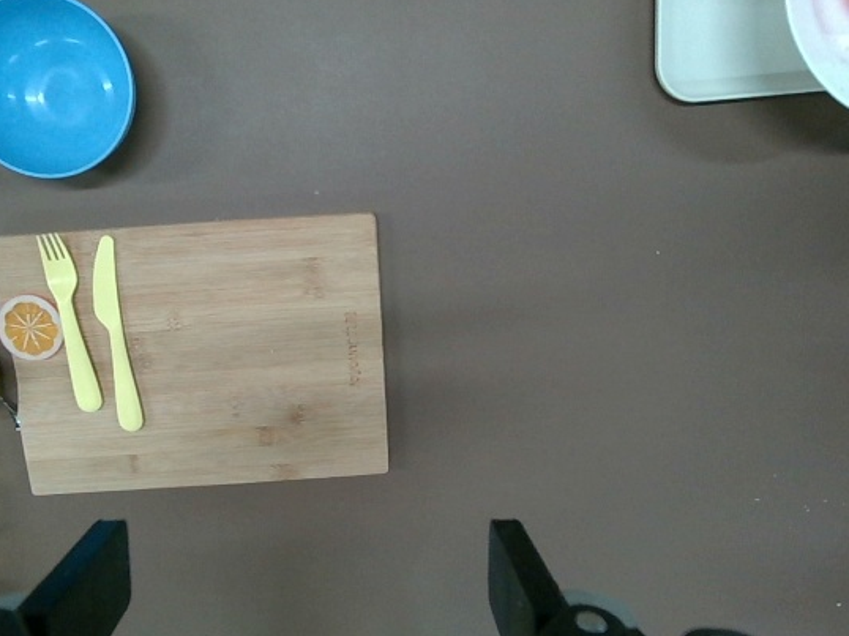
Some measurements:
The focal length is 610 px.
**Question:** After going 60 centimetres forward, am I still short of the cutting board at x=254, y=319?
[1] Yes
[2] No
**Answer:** 2

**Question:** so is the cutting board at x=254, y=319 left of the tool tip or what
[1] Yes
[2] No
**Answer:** 1

